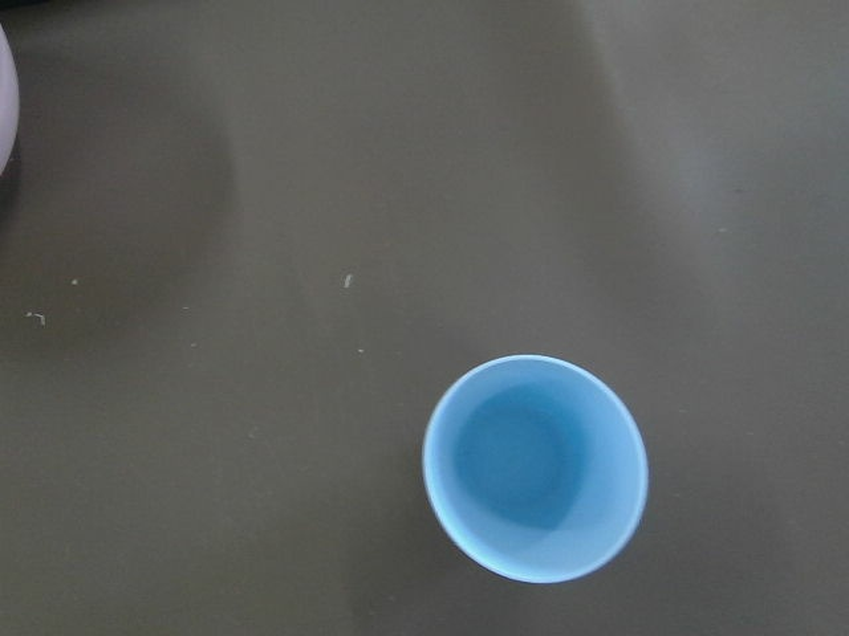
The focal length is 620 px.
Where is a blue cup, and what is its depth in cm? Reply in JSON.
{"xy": [537, 467], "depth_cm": 26.4}
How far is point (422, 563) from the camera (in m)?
0.280
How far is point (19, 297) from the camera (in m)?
0.318
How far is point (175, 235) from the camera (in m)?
0.319
